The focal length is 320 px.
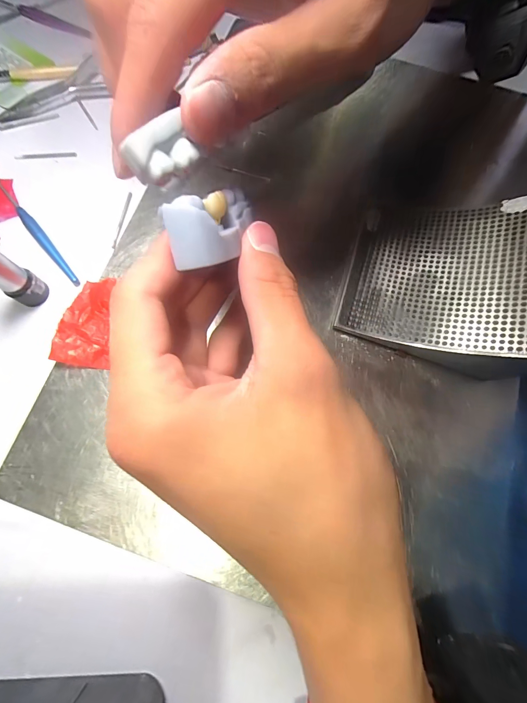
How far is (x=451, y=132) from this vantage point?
289mm

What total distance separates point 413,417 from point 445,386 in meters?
0.03

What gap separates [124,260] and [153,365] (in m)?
0.14

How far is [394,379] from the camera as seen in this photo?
0.650 ft

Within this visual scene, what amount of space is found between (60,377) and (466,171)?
404 millimetres

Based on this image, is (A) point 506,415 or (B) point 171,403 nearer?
(B) point 171,403

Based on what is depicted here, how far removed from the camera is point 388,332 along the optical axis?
0.19 metres

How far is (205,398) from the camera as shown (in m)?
0.10

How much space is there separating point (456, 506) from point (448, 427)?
0.04 m

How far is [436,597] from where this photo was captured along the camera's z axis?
0.578 feet

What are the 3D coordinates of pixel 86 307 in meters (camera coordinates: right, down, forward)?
(-0.111, -0.029, 0.191)

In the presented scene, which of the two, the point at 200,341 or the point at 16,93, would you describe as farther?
the point at 16,93

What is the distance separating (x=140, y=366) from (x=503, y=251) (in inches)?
7.98

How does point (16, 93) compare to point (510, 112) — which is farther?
point (510, 112)

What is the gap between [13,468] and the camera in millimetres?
170

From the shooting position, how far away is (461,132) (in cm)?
29.0

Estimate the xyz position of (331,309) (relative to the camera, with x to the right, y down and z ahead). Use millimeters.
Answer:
(42, -28, 205)

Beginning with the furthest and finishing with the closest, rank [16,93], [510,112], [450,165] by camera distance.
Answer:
[450,165] > [510,112] > [16,93]

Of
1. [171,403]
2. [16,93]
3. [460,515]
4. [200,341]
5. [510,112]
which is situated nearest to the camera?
[171,403]

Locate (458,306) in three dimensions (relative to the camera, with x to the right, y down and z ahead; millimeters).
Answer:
(109, -27, 186)

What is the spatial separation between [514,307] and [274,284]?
138mm

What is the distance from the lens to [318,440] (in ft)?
0.31

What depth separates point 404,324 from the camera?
0.19 meters
